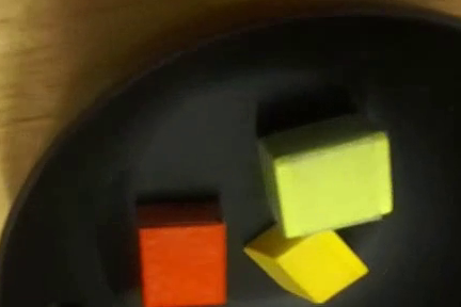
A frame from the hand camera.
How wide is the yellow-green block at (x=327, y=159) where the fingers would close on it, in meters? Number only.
0.04
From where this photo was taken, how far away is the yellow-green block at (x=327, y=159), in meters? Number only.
0.23
